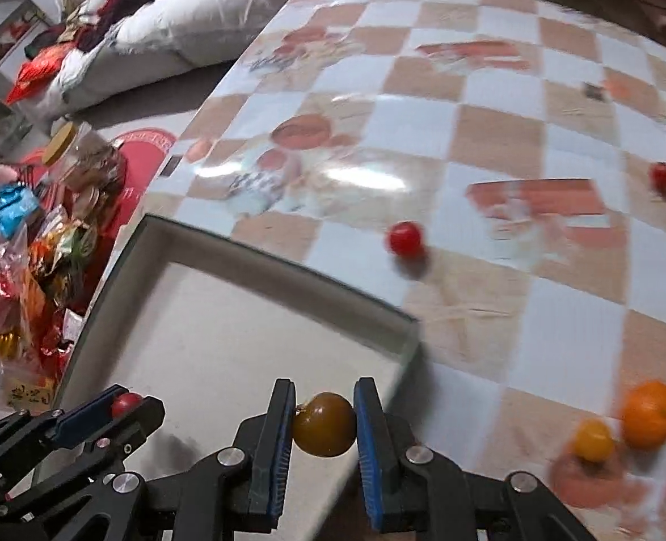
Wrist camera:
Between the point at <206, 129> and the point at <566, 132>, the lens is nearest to the point at <566, 132>.
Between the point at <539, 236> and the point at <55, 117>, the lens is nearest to the point at <539, 236>.
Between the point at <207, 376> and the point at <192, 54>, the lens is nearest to the point at <207, 376>.
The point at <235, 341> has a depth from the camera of 20.2 cm.
